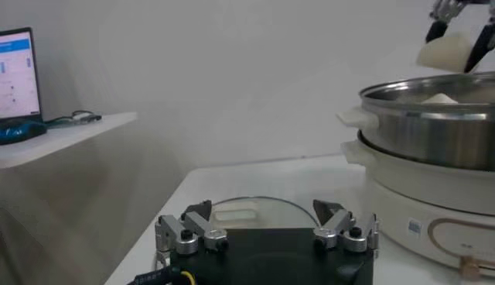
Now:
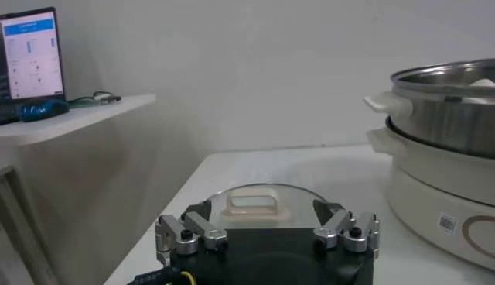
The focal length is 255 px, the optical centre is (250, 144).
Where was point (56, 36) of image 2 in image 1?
[33, 56]
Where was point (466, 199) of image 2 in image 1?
[430, 204]
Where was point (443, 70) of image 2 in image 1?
[405, 85]
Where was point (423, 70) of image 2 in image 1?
[387, 86]
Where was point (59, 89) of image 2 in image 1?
[36, 109]
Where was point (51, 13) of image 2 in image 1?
[27, 33]
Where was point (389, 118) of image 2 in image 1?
[360, 131]
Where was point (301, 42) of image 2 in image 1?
[278, 59]
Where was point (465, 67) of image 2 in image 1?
[424, 83]
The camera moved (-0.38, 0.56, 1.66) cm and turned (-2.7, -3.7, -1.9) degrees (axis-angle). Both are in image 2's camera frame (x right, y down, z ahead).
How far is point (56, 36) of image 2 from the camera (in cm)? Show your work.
Same point in image 1: (33, 56)
Lens distortion: small
Corrected for the turn = (33, 56) rotated by (2.7, 3.7, 1.9) degrees = (60, 40)
Parallax in x = 60 − 56 = 4 px, too small to triangulate
Depth by eye ≈ 65.7 cm
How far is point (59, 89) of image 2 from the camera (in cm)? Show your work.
Same point in image 1: (36, 109)
Lens distortion: small
Corrected for the turn = (36, 109) rotated by (2.7, 3.7, 1.9) degrees = (63, 92)
Parallax in x = 63 − 59 = 4 px, too small to triangulate
Depth by eye ≈ 66.1 cm
